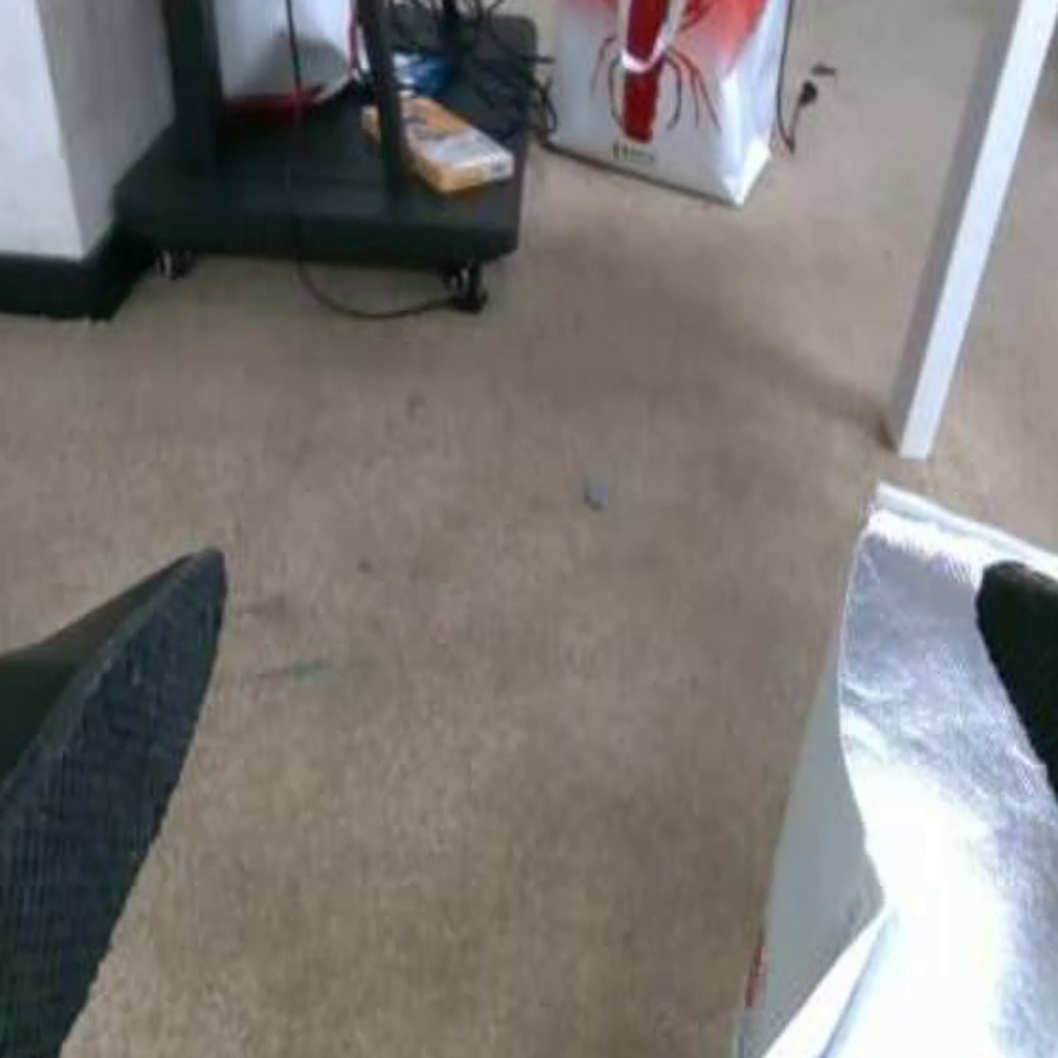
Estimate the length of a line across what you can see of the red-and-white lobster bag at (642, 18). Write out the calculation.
Real size ≈ 30.6 cm
Edges: (555, 9), (786, 34)
Apparent size = √((786 − 555)² + (34 − 9)²) = 232 px
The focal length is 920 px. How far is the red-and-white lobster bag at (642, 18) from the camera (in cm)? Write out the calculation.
Distance = focal length × real size ÷ apparent size = 920 × 30.6 ÷ 232 = 121.3 cm
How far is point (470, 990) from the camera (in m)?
0.47
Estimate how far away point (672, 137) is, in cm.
120.4
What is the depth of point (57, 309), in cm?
91.7
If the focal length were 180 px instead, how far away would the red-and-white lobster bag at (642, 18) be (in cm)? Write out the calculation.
Distance = focal length × real size ÷ apparent size = 180 × 30.6 ÷ 232 = 23.7 cm
